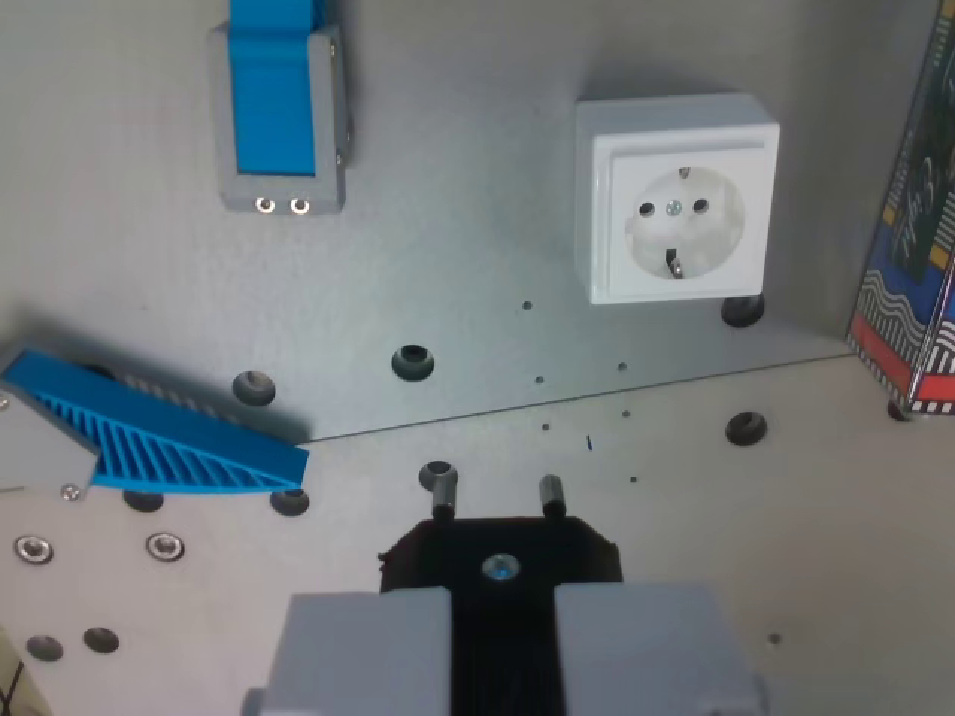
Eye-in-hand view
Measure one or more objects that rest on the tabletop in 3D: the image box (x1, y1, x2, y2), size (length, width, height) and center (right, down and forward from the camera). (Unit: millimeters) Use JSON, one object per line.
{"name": "white power socket", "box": [576, 94, 779, 304], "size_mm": [64, 62, 52], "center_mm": [67, -60, 329]}

